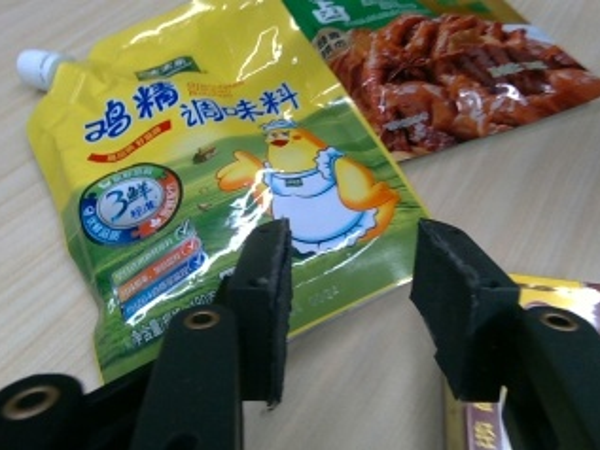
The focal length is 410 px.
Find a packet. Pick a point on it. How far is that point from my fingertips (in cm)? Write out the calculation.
Where the fingertips would meet: at (355, 250), depth: about 11.2 cm
Packet: at (201, 137), depth: about 18.0 cm
Forward = object depth - fingertip depth = 18.0 - 11.2 = 6.8 cm
Right of the fingertips: about -6.1 cm
Down from the fingertips: about -4.6 cm
Straight-line distance = sqrt(forward^2 + right^2 + down^2) = sqrt(6.8^2 + (-6.1)^2 + (-4.6)^2) = 10.2 cm
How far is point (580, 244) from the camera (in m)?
0.19
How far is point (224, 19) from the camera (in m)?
0.23
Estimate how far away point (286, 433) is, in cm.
14.3
